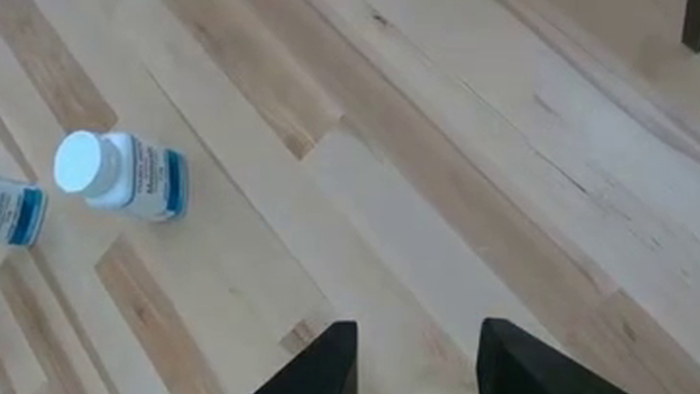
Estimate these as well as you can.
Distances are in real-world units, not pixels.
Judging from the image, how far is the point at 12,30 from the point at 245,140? roughly 28.8 centimetres
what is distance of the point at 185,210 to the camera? roughly 45.3 centimetres
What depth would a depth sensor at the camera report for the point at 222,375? roughly 41.5 centimetres
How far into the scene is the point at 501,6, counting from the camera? roughly 38.3 centimetres
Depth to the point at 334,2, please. roughly 43.4 centimetres
